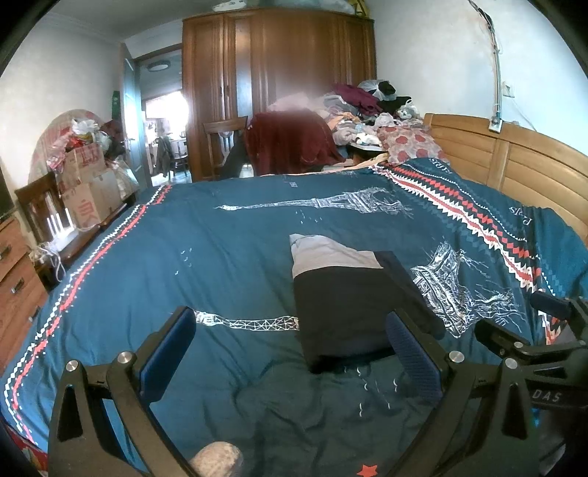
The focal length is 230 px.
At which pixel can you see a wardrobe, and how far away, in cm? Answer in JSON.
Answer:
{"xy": [275, 73], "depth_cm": 164.3}

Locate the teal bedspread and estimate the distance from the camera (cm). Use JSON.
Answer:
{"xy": [220, 257], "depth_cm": 57.9}

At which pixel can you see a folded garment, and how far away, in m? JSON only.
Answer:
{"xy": [345, 301], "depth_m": 0.387}

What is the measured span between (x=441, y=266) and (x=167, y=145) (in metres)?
4.828

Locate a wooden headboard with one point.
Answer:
[515,161]

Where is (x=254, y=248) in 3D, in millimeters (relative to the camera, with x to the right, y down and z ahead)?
(-104, 12, 611)

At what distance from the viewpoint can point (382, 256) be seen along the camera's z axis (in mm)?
530

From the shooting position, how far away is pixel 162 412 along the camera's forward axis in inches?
8.59

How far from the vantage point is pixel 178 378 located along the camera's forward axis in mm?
277

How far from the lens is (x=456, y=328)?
0.328m

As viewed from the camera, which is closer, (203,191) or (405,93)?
(203,191)

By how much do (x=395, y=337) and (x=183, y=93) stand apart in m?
2.322

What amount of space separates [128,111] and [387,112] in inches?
96.73

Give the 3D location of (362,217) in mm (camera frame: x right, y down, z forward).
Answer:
(247, -95, 766)

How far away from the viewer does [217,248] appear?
61.4 cm

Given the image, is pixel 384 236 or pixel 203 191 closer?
pixel 384 236

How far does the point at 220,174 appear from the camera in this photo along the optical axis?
1640mm

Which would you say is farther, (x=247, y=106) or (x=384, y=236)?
(x=247, y=106)

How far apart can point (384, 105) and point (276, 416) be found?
6.485 ft

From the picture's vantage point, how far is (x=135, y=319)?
37.4cm

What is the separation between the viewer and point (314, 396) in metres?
0.269

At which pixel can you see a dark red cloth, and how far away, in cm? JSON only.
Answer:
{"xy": [290, 142], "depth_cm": 147.6}
